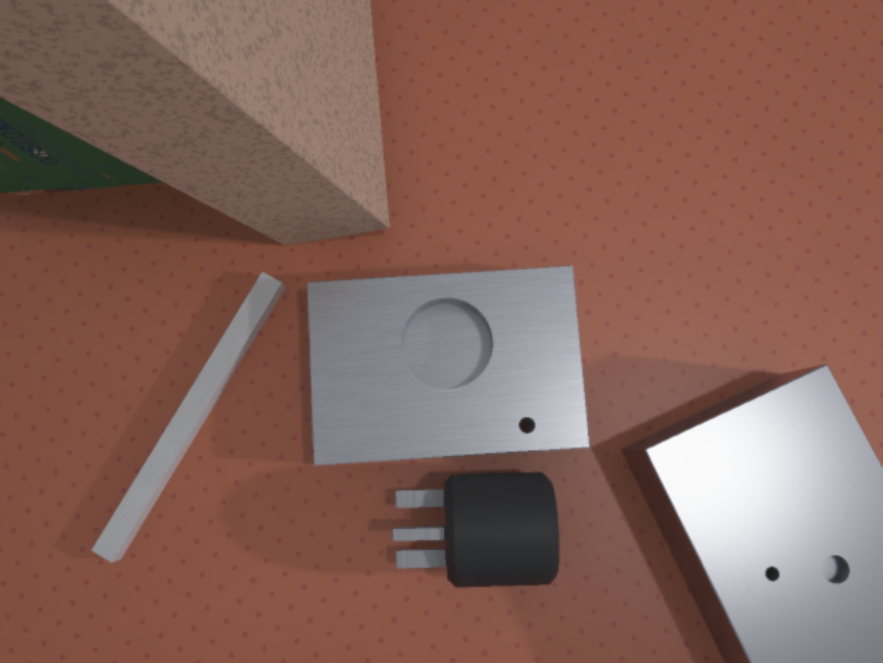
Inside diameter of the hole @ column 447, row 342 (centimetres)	3.5
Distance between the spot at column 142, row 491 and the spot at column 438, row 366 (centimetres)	12.4
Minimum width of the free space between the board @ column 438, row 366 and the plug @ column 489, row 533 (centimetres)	0.6
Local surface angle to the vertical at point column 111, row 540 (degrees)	90
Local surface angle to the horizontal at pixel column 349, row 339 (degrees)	0
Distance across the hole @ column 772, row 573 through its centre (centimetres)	0.5
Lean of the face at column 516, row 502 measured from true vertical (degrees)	60
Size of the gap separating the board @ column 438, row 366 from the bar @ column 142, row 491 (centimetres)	1.2
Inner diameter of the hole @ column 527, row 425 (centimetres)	0.6
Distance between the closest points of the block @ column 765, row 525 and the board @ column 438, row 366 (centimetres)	1.6
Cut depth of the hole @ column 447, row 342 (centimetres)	1.1
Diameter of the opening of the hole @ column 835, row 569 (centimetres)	1.0
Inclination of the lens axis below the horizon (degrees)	81
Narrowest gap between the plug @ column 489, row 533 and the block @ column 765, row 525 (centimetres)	3.3
